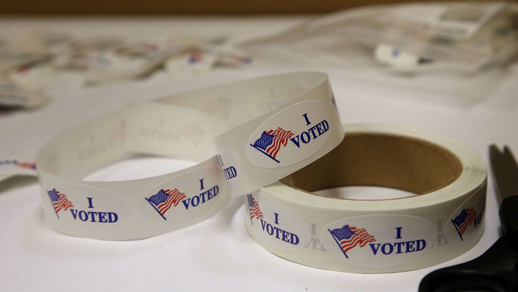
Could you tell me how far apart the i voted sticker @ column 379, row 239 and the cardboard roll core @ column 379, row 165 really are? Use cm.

7.7 centimeters

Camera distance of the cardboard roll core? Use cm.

About 33.7 centimeters from the camera.

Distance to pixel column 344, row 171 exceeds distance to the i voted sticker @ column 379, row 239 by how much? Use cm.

My estimate is 7.6 centimeters.

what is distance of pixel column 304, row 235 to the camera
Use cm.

It's roughly 27.2 centimeters from the lens.

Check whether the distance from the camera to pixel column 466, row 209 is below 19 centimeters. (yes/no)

No.

